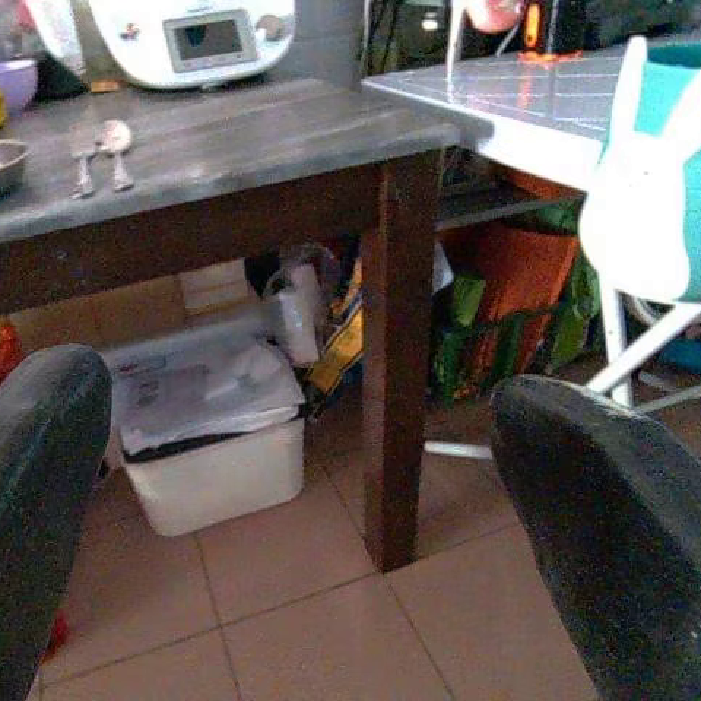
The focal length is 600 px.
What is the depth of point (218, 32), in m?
0.841
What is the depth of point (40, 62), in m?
0.950
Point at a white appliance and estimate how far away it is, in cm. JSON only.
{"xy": [165, 44], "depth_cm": 82.9}
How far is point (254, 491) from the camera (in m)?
1.092
